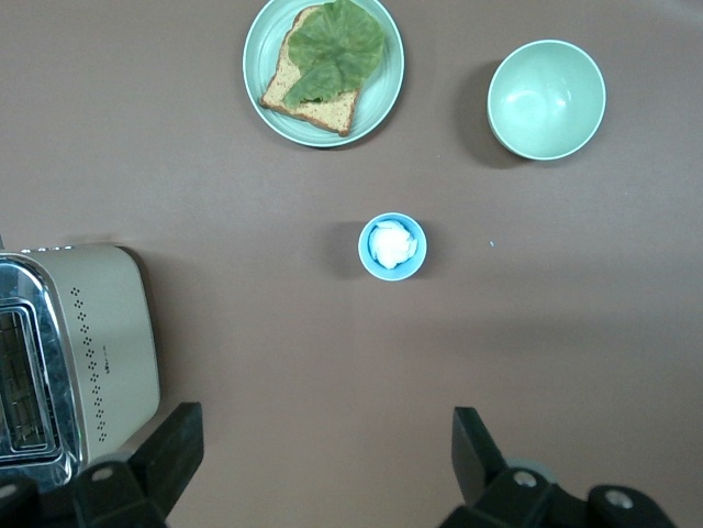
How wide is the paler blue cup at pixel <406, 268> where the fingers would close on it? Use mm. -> 84 millimetres
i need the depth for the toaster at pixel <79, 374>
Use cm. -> 43.1 centimetres
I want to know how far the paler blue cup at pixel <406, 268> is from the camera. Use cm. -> 52.4 centimetres
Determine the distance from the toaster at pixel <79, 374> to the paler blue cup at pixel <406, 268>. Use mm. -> 373 millimetres
